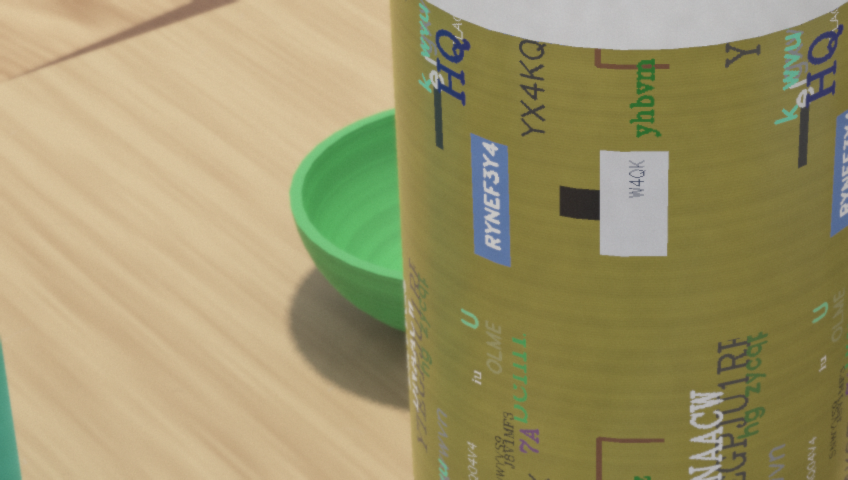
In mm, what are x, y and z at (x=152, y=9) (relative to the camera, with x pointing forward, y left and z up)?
(2157, 226, 192)

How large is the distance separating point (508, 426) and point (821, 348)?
5.8cm

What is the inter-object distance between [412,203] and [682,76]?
2.63 inches

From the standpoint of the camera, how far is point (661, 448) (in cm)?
45.9

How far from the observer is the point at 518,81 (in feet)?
1.40

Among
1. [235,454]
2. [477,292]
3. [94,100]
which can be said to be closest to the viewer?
[477,292]

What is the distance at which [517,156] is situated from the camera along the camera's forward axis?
1.425 feet

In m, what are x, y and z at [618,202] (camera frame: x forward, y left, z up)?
(0.432, -0.032, 0.006)

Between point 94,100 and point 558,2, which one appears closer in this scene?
point 558,2

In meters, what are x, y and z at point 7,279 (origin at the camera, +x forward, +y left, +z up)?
(0.656, 0.106, -0.010)

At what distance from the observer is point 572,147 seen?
429 millimetres

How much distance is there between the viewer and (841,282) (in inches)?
18.11

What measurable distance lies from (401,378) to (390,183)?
0.216 ft

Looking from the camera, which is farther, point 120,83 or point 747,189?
point 120,83

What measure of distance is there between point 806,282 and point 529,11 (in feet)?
0.24

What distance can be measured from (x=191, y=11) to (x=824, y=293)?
1.207 feet

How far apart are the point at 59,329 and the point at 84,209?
0.06 meters

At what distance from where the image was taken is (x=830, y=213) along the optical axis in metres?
0.45

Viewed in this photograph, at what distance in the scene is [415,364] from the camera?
1.600 feet

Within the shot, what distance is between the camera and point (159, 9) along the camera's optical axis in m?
2.16

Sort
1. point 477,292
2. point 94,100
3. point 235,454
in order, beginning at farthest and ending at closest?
point 94,100
point 235,454
point 477,292

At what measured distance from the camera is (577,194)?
43.3 cm

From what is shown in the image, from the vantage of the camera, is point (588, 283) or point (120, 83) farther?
point (120, 83)
